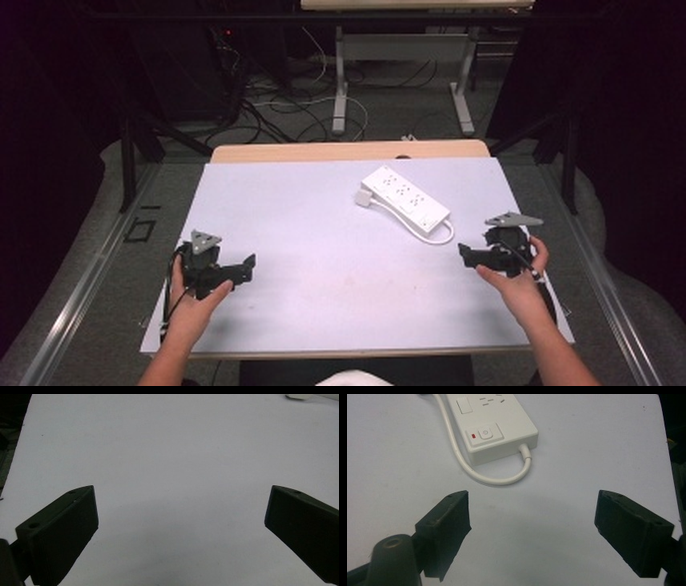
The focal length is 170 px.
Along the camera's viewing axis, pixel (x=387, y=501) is 18.1 cm out.
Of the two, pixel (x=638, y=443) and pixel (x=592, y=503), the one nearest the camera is pixel (x=592, y=503).
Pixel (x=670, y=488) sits 20.8 cm from the camera.
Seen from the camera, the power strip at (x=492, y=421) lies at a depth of 21.1 cm.
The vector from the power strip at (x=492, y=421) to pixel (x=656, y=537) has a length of 19.5 cm.
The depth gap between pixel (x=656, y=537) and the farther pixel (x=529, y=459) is 14.0 cm.
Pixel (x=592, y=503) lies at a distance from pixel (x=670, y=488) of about 10.5 cm.
